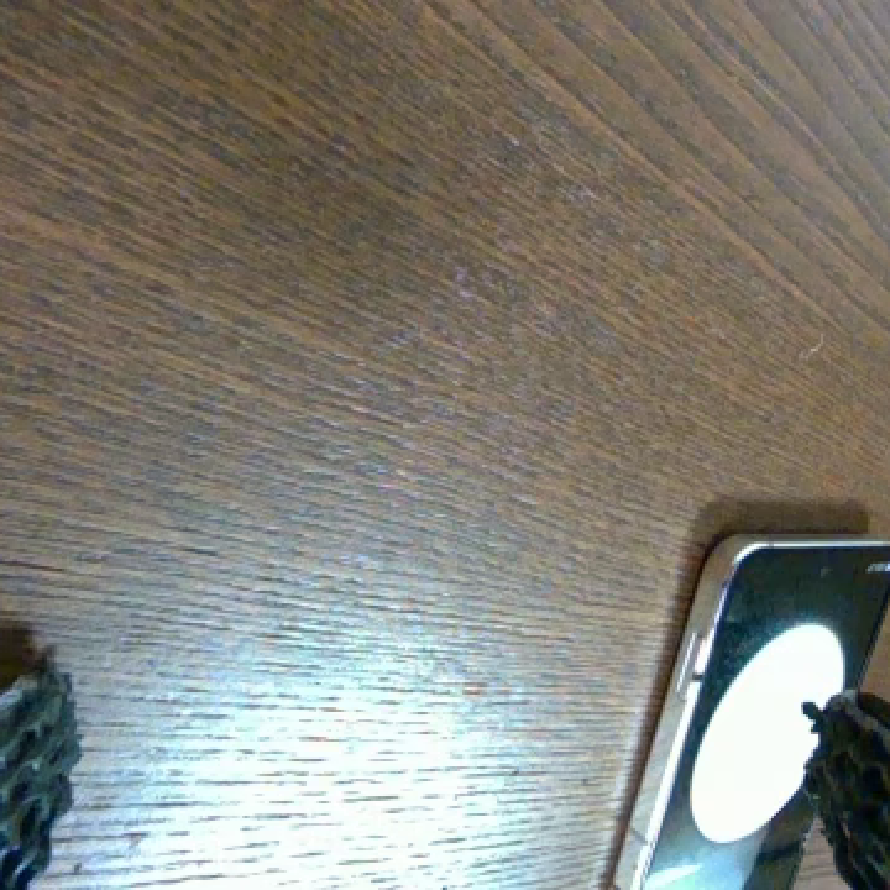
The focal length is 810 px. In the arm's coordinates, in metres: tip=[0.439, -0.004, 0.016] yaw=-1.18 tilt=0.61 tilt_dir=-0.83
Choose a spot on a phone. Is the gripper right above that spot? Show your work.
Phone: at (794, 589)
Spot straight below the gripper: (337, 627)
Gap right in the picture ~ 0.106 m
Gap up in the picture ~ -0.018 m (measured parallel to the ground, though from here the point appears above the landing spot)
Picture right, in the arm's axes = (cos(yaw), sin(yaw)) = (cos(-1.18), sin(-1.18)) = (0.381, -0.925)
Picture up, in the arm's axes = (-sin(yaw), cos(yaw)) = (0.925, 0.381)
Move = gap right * picture right + gap up * picture up = 0.106 * (0.381, -0.925) + (-0.018) * (0.925, 0.381) = (0.024, -0.105) m
New position = tip + move = (0.439, -0.004) + (0.024, -0.105) = (0.463, -0.109) m
Distance to move = sqrt(0.024**2 + (-0.105)**2) = 0.108 m
Lined up (within 0.02 m)? 0.108 >= 0.02, so no
